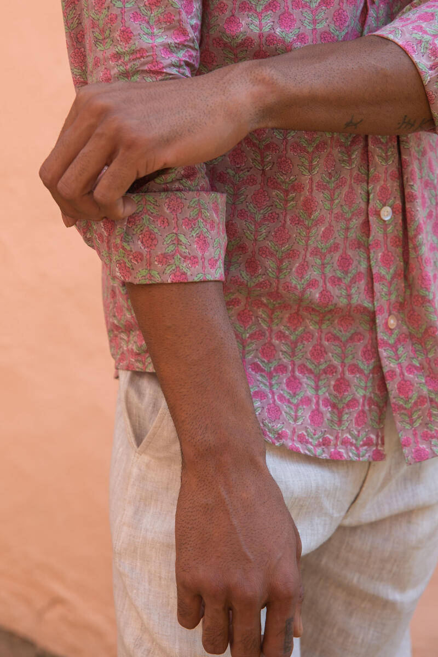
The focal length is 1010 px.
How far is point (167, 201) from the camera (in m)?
0.751
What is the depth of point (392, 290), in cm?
87.3
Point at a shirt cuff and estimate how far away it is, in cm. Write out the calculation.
Location: (163, 238)
Edges: (88, 245), (225, 230)
Size in pixels = sqrt((225 - 88)^2 + (245 - 230)^2) = 138 px
Actual size ≈ 10.2 cm
Depth = focal length * actual size / size in pixels = 1010 * 10.2 / 138 = 74.7 cm
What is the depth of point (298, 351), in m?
0.877
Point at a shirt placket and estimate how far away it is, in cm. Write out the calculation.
Location: (392, 290)
Edges: (379, 138), (410, 461)
Size in pixels = sqrt((410 - 379)^2 + (461 - 138)^2) = 324 px
Actual size ≈ 27.9 cm
Depth = focal length * actual size / size in pixels = 1010 * 27.9 / 324 = 87.0 cm
